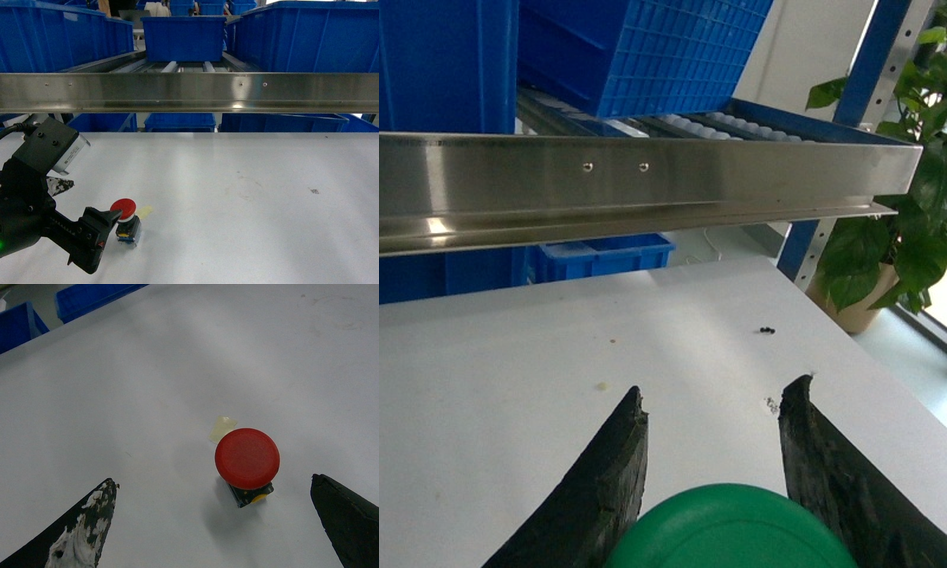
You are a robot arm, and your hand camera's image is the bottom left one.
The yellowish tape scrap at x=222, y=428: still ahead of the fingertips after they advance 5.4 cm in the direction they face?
Yes
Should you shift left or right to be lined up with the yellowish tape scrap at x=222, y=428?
right
